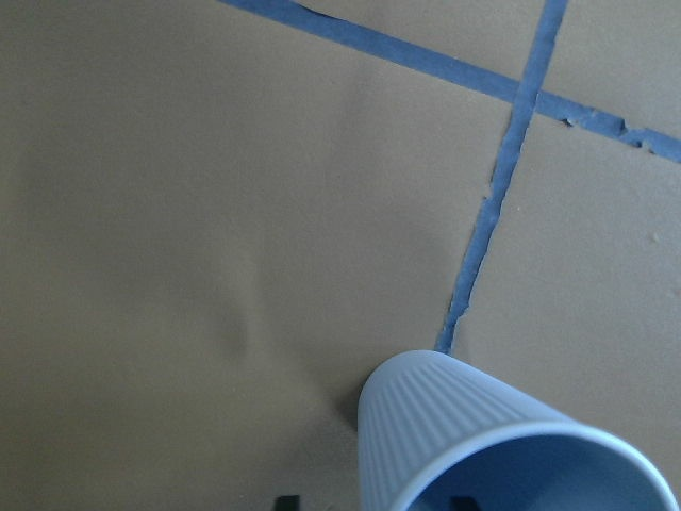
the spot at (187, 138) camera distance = 20.5cm
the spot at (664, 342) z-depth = 23.5cm
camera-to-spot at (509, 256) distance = 22.4cm
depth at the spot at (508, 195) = 22.1cm
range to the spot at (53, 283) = 20.6cm
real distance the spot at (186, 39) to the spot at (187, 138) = 4.0cm
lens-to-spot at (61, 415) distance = 21.2cm
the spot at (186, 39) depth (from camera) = 20.1cm
